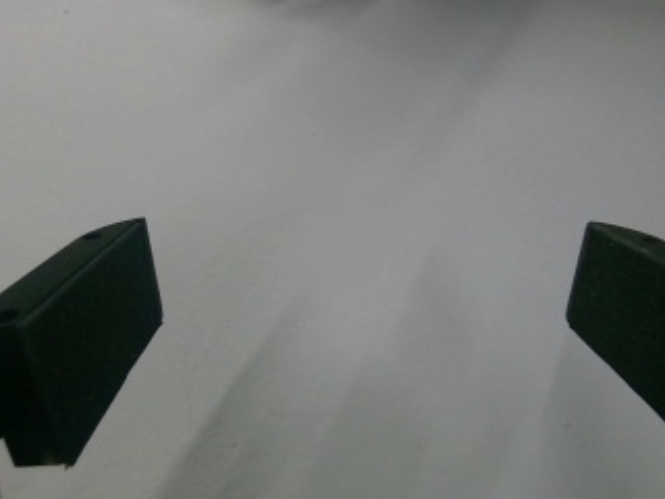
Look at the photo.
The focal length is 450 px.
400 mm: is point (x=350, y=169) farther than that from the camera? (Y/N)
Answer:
N
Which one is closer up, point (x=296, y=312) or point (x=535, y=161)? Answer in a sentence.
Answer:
The nearer one is point (x=296, y=312).
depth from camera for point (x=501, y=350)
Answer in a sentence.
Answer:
The camera is 135 mm from point (x=501, y=350).
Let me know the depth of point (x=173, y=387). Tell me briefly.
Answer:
Somewhere near 128 mm.
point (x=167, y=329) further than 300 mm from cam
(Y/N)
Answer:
N
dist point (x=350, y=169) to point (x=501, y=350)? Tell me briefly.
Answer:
Close to 87 mm.
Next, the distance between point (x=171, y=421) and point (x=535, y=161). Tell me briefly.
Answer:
roughly 161 mm
